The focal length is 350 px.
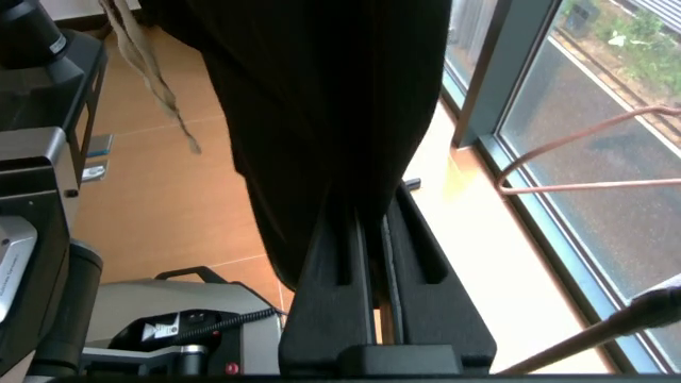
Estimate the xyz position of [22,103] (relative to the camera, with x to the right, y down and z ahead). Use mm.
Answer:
(-413, -115, 440)

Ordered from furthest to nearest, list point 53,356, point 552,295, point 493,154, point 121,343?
point 493,154, point 552,295, point 121,343, point 53,356

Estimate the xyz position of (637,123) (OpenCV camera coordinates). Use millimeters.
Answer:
(830, -186, 927)

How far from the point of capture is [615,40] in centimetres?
94.7

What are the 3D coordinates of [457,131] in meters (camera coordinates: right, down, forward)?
(0.545, -0.274, 1.559)

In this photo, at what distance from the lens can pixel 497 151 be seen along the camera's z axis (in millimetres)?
1503

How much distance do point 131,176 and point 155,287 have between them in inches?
30.26

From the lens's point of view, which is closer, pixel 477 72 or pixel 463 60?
pixel 477 72

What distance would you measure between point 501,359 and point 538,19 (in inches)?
43.28

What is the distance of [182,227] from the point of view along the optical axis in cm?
135.7

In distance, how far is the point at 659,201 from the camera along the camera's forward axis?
35.75 inches

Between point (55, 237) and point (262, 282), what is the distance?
89.0 centimetres

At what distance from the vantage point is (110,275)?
1.23 meters

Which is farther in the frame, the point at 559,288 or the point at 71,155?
the point at 559,288

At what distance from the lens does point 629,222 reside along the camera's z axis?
1010 mm

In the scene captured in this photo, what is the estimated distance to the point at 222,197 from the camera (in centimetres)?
143.8

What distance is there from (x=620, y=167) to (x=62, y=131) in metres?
1.32

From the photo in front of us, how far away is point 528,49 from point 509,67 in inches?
3.21

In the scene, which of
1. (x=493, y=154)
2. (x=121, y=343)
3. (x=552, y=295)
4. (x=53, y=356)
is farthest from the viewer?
(x=493, y=154)

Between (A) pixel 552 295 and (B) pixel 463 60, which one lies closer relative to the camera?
(A) pixel 552 295

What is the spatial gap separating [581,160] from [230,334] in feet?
4.04

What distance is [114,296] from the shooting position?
3.126ft

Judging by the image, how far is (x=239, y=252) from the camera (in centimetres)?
129.1
